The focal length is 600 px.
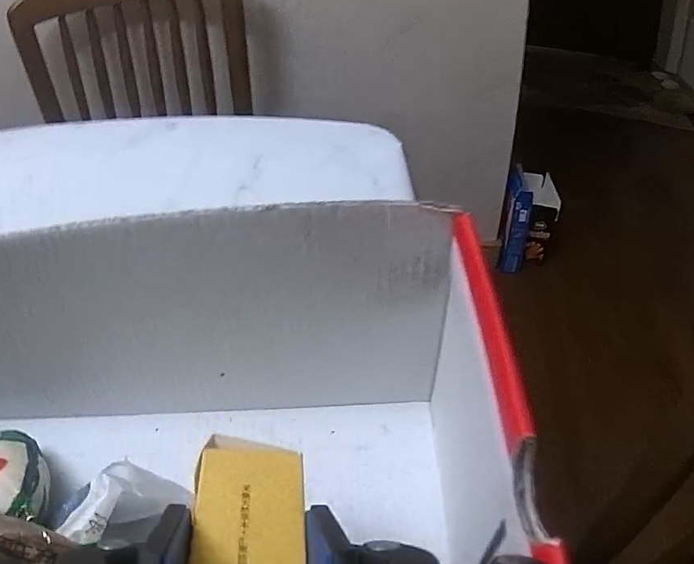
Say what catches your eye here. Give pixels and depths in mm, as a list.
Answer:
- yellow carton (248,556): 118 mm

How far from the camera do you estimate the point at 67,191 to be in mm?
424

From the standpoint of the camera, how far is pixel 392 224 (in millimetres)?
214

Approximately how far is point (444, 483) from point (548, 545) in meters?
0.122

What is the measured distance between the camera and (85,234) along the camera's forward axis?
0.680 ft

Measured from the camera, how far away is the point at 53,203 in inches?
16.34

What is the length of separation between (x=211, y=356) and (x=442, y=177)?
45.46 inches

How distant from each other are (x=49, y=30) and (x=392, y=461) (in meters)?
1.120

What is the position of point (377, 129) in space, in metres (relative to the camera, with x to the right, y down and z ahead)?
(0.027, -0.122, 0.477)

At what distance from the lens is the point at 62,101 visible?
111.4 centimetres

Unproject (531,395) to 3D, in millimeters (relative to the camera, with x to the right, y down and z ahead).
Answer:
(393, 224, 1222)

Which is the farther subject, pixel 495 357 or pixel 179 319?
pixel 179 319

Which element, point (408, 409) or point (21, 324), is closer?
point (21, 324)

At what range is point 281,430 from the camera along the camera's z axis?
267 millimetres

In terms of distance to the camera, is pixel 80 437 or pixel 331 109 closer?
pixel 80 437

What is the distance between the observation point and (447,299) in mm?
236

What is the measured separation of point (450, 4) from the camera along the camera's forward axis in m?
1.074

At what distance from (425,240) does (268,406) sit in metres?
0.111
